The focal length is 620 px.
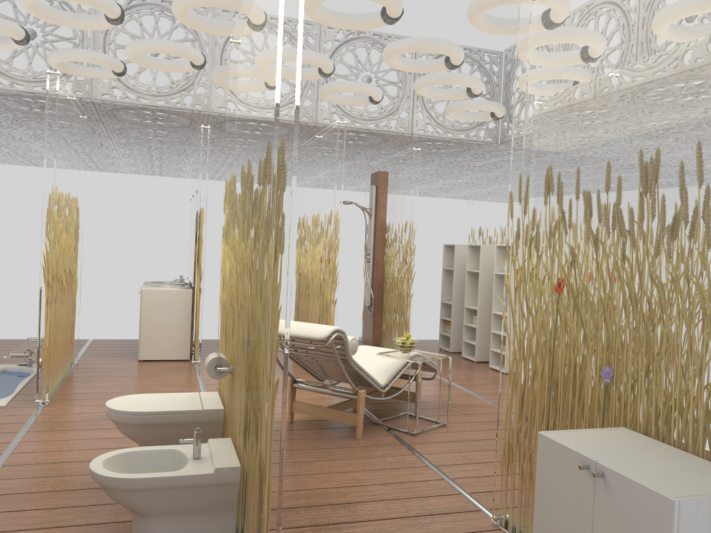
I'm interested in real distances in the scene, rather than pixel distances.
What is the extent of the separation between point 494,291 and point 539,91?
468 cm

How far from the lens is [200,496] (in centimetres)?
260

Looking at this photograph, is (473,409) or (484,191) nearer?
(473,409)

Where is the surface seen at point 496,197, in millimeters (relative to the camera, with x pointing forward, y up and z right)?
(7978, 895, 1831)

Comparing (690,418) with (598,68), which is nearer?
(690,418)

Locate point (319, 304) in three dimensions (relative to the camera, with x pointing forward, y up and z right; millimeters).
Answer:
(6527, -401, -386)

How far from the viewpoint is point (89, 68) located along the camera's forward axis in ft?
20.9

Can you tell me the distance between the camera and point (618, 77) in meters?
2.31

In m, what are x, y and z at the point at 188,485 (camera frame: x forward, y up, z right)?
(2.55, -0.91, -0.69)

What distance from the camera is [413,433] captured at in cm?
445

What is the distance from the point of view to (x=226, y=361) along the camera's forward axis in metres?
3.09

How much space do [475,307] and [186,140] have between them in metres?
4.68

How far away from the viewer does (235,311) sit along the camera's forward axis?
120 inches

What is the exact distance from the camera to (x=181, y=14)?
4529mm

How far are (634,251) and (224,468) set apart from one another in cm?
183

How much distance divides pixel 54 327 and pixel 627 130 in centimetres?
448

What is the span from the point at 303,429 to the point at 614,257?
284 cm

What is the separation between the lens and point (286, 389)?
2.20 metres

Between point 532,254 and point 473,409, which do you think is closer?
point 532,254

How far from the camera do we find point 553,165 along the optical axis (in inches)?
105

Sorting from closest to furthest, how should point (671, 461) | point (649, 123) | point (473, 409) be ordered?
point (671, 461) → point (649, 123) → point (473, 409)

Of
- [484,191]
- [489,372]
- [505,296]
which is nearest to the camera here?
[505,296]

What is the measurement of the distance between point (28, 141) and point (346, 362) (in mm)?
7796
